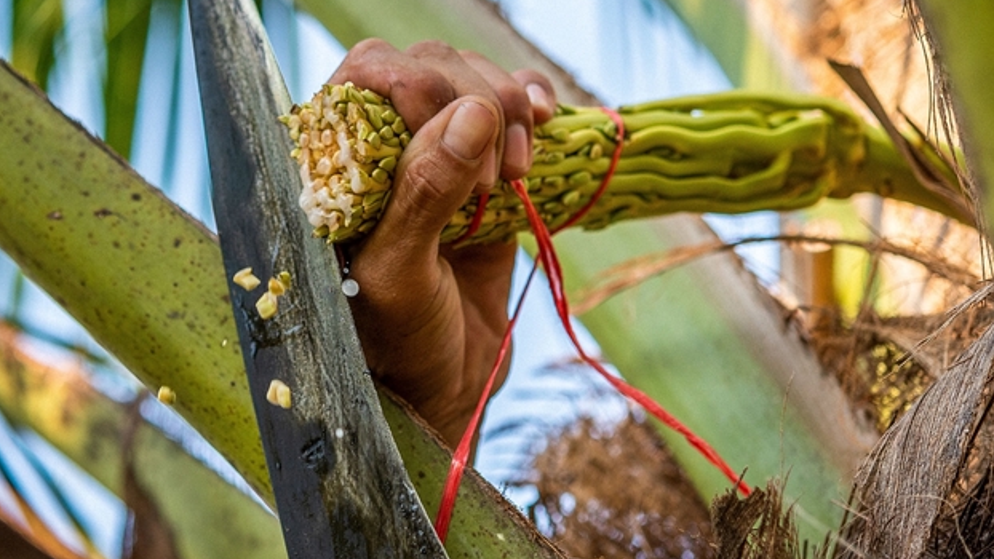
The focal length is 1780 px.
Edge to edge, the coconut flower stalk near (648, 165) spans 4.5 cm.
